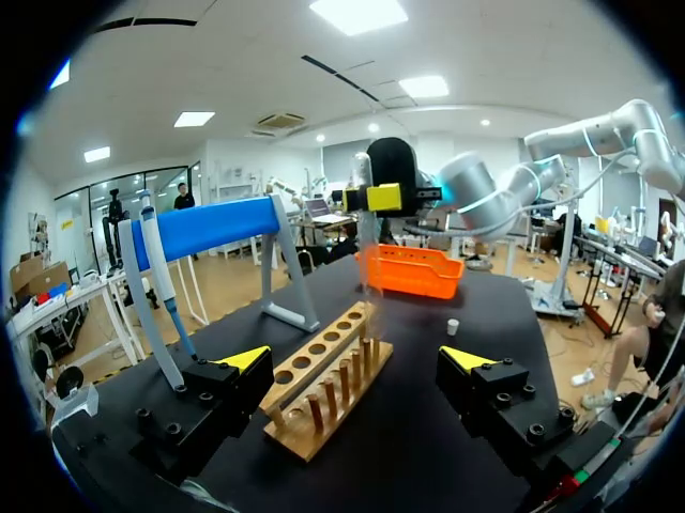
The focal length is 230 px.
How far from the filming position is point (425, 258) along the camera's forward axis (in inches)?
26.51

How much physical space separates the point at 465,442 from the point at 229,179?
516.0cm

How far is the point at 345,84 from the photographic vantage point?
2360mm

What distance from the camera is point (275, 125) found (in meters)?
3.642

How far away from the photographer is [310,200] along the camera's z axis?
2.387m

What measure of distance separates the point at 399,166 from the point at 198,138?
16.549 feet

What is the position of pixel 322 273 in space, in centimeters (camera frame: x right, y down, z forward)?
(-10.5, 1.8, 76.2)

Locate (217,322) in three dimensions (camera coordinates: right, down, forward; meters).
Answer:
(-0.324, 0.130, 0.462)

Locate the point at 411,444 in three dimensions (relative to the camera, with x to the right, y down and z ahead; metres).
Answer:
(0.067, 0.206, 0.200)

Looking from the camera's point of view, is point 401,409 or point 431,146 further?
point 431,146

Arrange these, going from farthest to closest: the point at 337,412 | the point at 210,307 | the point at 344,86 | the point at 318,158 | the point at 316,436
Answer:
the point at 318,158, the point at 344,86, the point at 210,307, the point at 337,412, the point at 316,436

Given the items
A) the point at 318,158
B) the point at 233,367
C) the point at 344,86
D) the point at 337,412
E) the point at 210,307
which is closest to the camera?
the point at 233,367

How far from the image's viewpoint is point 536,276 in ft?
8.043

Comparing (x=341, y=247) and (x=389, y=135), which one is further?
(x=389, y=135)

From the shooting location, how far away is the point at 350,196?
0.212m

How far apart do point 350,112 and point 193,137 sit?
10.354 feet

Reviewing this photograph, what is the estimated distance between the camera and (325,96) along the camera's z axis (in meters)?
2.713

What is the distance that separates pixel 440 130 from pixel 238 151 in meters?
4.513

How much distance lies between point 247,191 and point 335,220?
327.9 centimetres

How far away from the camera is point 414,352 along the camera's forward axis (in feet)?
1.207

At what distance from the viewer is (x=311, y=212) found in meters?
2.344

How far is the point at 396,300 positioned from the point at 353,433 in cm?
37.2
